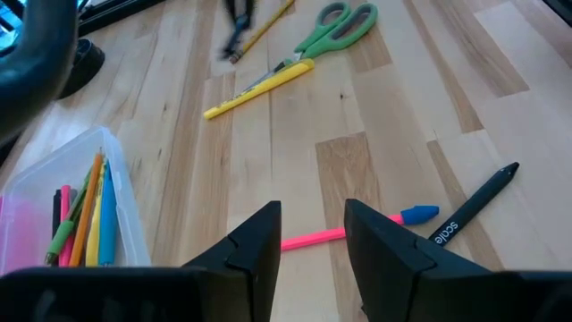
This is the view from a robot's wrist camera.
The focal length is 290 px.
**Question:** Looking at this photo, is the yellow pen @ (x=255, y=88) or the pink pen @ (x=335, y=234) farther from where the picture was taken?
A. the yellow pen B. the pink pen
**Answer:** A.

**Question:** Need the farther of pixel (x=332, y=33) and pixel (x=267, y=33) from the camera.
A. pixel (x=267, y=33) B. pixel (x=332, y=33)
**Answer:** A.

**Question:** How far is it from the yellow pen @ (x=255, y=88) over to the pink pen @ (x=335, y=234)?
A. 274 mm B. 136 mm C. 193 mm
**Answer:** C.

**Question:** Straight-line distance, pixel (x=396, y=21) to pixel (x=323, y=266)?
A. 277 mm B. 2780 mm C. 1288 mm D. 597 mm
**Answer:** A.

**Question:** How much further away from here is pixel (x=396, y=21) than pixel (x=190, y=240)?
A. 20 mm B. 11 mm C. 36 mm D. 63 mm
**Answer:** D.

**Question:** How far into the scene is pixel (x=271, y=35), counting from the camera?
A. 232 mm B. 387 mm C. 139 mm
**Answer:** B.

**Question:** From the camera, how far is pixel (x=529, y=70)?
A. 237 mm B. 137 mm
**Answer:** A.

